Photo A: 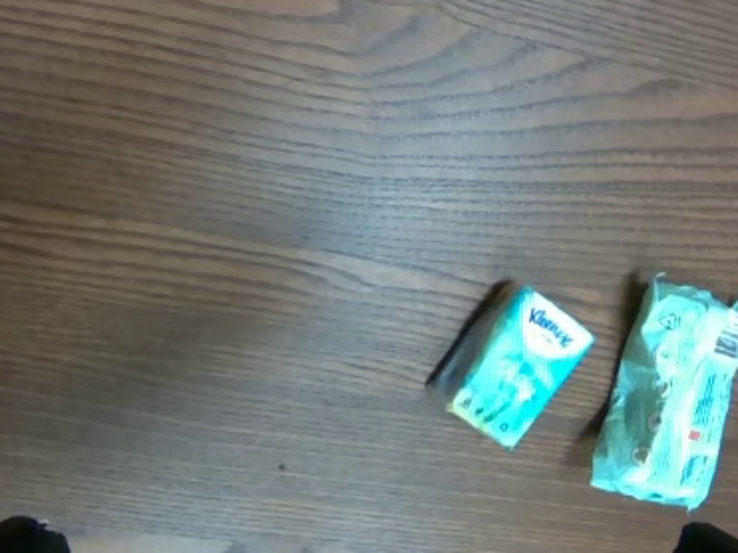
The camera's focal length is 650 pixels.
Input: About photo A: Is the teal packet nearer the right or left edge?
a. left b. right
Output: b. right
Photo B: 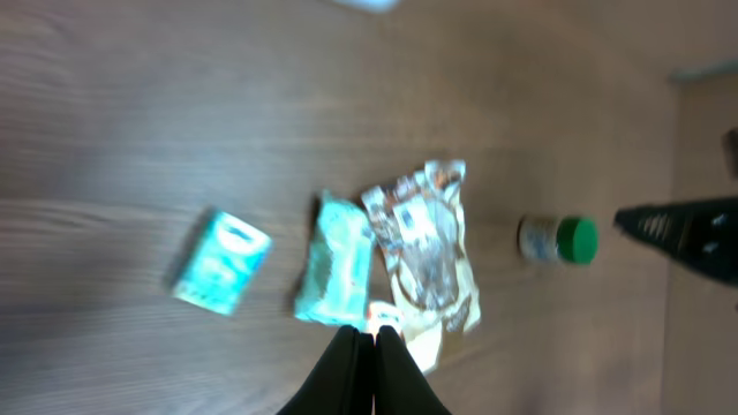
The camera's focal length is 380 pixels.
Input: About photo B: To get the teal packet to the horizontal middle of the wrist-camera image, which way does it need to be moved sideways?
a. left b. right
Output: b. right
